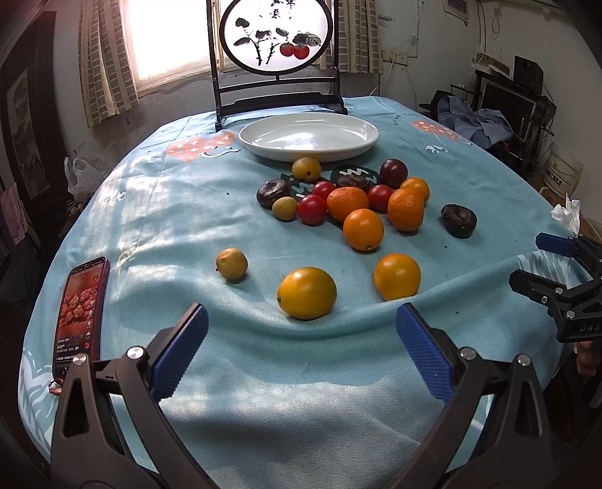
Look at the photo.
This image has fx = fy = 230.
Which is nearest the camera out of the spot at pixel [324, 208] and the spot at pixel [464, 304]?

the spot at pixel [464, 304]

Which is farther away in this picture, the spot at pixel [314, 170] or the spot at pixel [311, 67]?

the spot at pixel [311, 67]

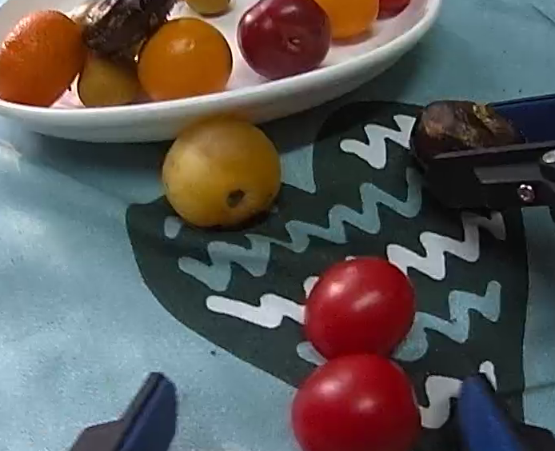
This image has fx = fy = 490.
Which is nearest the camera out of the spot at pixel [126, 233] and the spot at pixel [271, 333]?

the spot at pixel [271, 333]

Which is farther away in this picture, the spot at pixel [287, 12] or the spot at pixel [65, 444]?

the spot at pixel [287, 12]

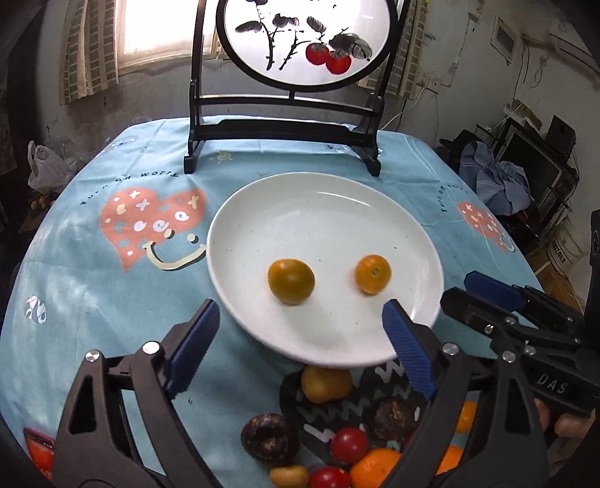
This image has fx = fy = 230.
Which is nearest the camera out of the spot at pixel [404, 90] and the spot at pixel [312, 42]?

the spot at pixel [312, 42]

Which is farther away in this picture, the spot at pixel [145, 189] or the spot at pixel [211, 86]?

the spot at pixel [211, 86]

